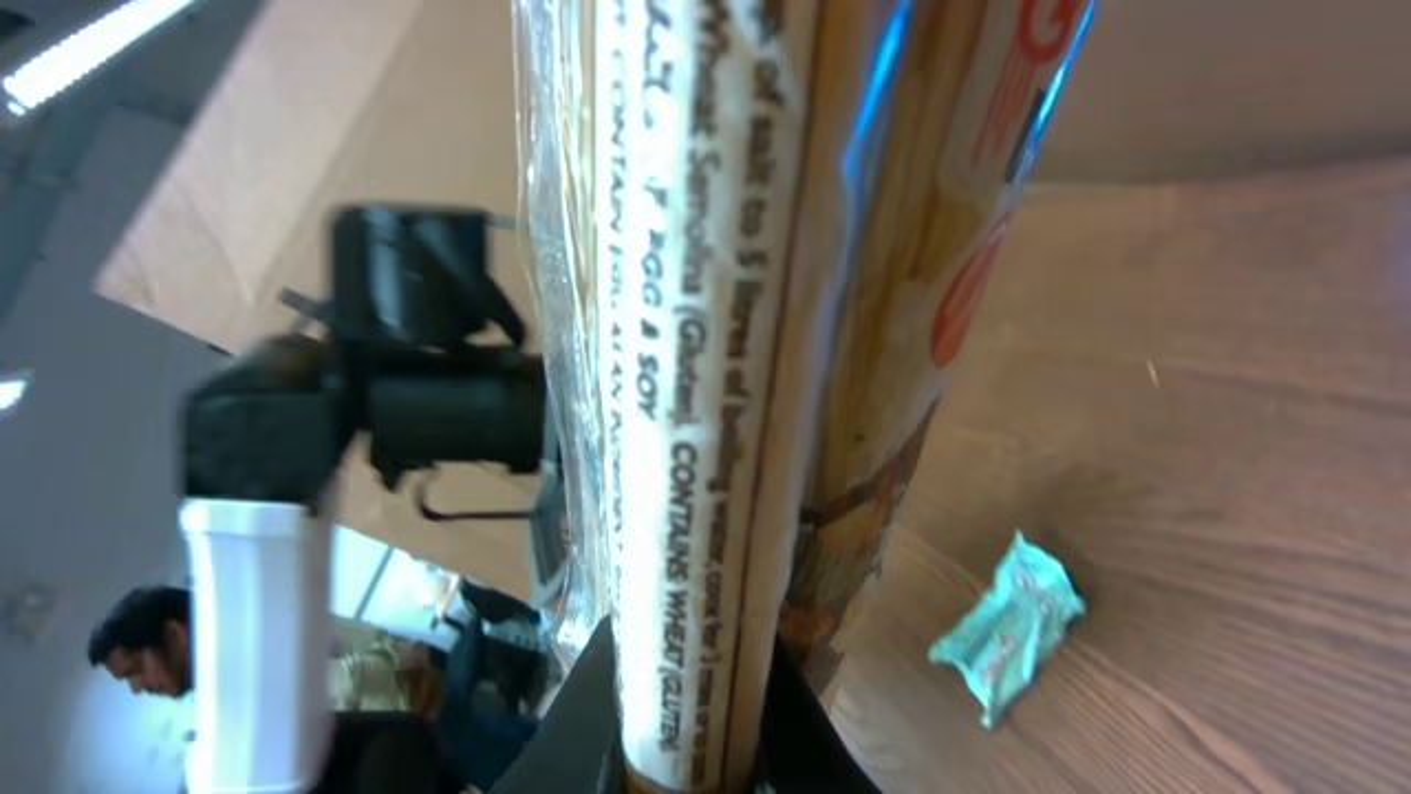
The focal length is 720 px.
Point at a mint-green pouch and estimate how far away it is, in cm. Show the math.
Pixel: (1002, 640)
Endpoints: (968, 682), (1058, 562)
Apparent span = sqrt((1058 - 968)**2 + (682 - 562)**2) = 150 px
Actual span ~ 11.1 cm
Distance from the camera = focal length * actual span / apparent span = 720 * 11.1 / 150 = 53.3 cm
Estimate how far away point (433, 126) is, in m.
0.836
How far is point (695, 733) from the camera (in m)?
0.067
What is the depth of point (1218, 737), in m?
0.398
